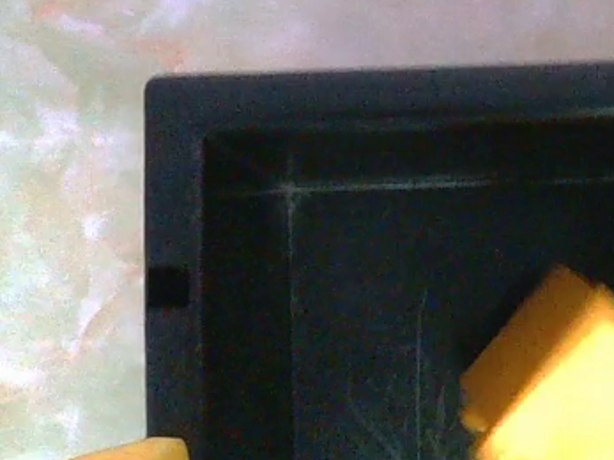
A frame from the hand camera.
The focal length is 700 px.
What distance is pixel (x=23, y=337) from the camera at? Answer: 0.202 metres.
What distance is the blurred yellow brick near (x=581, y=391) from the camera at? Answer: 0.138 metres.
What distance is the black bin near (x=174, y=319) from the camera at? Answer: 0.115 metres.
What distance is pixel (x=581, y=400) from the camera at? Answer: 0.138 metres.
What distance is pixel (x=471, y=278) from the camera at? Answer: 0.182 metres.
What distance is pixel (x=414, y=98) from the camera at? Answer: 0.112 metres.
